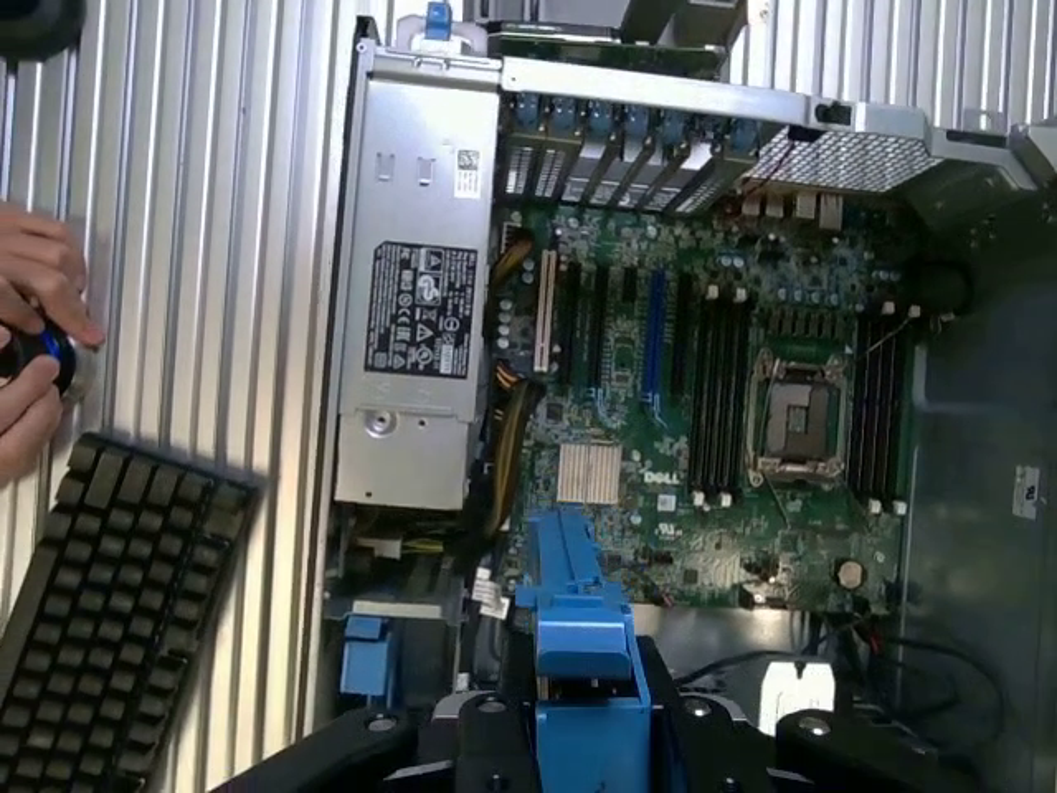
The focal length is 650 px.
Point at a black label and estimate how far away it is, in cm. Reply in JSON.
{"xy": [420, 321], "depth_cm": 31.8}
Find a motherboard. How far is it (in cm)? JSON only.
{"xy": [720, 356], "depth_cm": 48.0}
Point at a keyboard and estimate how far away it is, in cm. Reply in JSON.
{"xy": [104, 635], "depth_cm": 43.0}
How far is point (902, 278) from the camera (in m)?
0.49
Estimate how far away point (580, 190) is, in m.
0.45
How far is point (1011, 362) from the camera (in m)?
0.41
